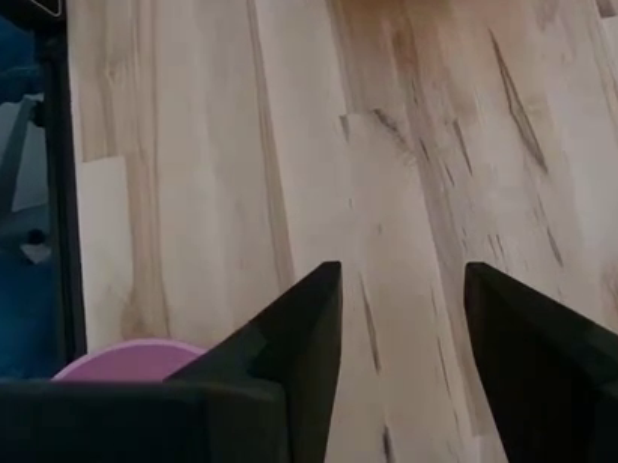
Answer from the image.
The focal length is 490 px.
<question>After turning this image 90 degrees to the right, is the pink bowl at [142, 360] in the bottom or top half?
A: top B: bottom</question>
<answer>A: top</answer>
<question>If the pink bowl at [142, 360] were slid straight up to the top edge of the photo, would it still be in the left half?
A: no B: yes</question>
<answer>B: yes</answer>
